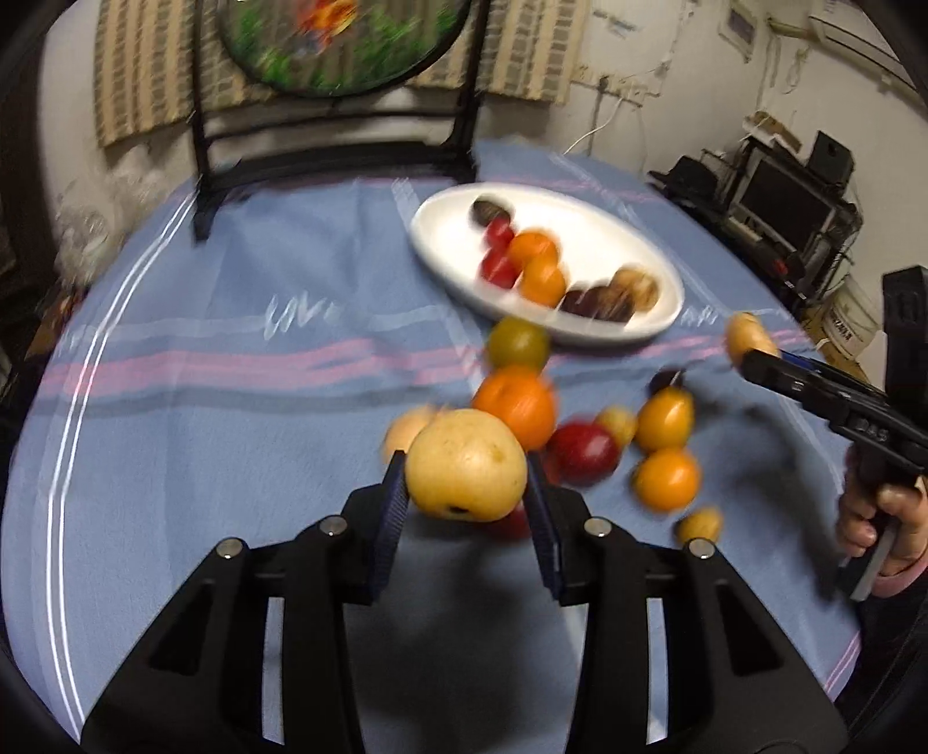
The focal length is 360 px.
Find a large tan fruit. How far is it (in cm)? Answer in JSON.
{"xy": [465, 464], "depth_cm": 10.4}
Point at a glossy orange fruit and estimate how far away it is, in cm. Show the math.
Position in the image: (514, 394)
Edges: (488, 376), (554, 430)
Apparent size = sqrt((554 - 488)^2 + (430 - 376)^2) = 85 px
True size ≈ 4.4 cm
Depth = focal length * true size / apparent size = 360 * 4.4 / 85 = 18.6 cm
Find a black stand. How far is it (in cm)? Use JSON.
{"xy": [449, 158], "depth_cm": 41.9}
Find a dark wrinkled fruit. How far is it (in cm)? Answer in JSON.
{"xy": [485, 210], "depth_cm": 33.4}
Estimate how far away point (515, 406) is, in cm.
17.0
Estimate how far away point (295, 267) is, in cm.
26.5
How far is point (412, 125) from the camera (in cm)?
88.5
